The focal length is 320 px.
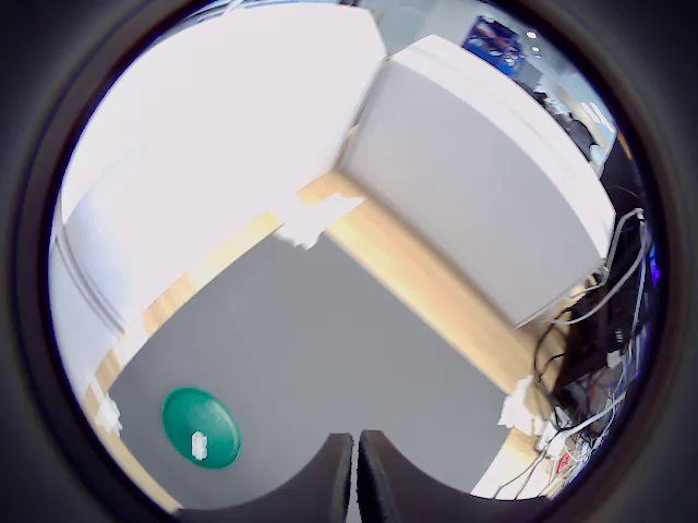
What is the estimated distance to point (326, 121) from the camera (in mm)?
294

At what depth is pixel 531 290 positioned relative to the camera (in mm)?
320

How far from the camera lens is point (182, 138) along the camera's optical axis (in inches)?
6.18

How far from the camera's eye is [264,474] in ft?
0.653

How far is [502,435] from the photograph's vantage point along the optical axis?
277 mm

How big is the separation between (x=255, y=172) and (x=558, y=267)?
34.3 cm

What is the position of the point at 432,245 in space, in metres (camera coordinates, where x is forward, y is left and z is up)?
(0.394, -0.104, 0.032)

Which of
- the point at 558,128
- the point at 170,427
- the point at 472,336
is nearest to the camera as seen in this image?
the point at 170,427

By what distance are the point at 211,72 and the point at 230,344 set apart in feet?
0.790

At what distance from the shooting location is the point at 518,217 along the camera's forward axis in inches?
11.04

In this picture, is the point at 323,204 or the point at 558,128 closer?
the point at 558,128

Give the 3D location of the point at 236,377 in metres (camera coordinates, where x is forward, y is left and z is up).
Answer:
(0.246, 0.105, -0.098)

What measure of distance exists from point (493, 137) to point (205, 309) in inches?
13.04

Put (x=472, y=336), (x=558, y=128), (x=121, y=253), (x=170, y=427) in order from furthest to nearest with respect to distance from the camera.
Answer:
(x=472, y=336) > (x=558, y=128) > (x=170, y=427) > (x=121, y=253)

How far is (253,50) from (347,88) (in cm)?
14.7

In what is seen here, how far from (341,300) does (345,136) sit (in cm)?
20.1

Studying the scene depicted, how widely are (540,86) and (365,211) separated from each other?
5499mm

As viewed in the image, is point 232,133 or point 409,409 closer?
point 232,133

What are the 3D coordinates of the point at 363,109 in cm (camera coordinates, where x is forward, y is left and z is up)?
(32.3, -1.4, 19.4)

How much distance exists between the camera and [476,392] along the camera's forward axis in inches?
11.94

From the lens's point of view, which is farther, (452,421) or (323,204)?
(323,204)

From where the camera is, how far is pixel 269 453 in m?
0.214

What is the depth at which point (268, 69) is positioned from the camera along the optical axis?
16.8 cm
